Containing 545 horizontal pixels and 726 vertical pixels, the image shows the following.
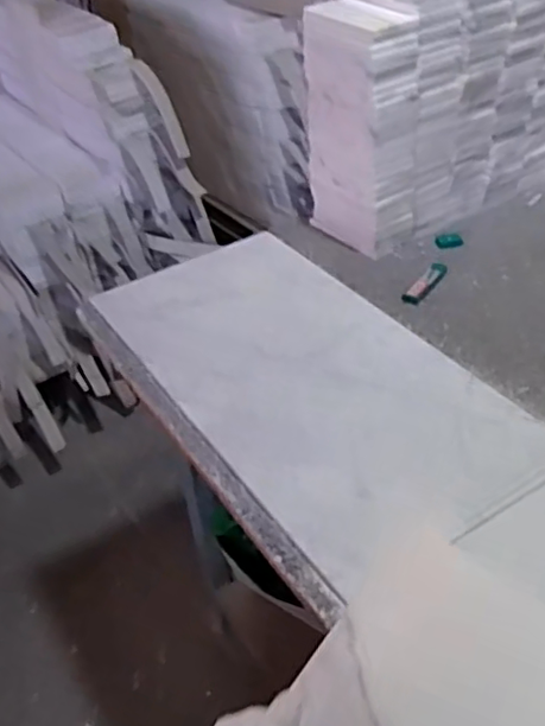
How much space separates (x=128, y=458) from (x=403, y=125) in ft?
4.17

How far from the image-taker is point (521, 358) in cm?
88.4

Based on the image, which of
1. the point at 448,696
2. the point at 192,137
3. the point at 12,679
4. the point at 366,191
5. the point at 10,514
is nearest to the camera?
the point at 448,696

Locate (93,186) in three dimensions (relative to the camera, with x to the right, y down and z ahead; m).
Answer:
(-0.473, -0.465, 1.912)

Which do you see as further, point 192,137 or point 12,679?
point 192,137

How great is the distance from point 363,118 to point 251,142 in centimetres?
139.5

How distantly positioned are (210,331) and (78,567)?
3.035ft

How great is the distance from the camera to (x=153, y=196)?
1.93 m

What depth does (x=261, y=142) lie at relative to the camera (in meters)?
2.28

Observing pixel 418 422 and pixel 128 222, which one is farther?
pixel 128 222

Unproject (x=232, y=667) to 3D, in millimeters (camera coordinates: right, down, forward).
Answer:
(-82, 616, 1447)

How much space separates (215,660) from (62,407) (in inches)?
33.24

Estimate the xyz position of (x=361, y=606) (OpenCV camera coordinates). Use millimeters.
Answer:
(76, 209, 615)

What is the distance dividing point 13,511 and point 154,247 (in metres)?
0.79

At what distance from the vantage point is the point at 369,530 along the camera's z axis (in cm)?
67.9

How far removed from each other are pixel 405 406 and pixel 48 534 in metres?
1.34

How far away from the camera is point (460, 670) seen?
1.844 feet

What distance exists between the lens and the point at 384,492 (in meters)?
0.71

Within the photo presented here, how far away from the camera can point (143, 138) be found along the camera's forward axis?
1887 mm

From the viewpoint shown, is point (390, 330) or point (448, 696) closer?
point (448, 696)

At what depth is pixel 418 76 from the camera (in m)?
0.97

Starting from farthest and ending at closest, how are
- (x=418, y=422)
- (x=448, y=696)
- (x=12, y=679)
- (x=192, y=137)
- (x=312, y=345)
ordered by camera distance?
(x=192, y=137) > (x=12, y=679) > (x=312, y=345) > (x=418, y=422) > (x=448, y=696)

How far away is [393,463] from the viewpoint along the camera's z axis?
742 mm
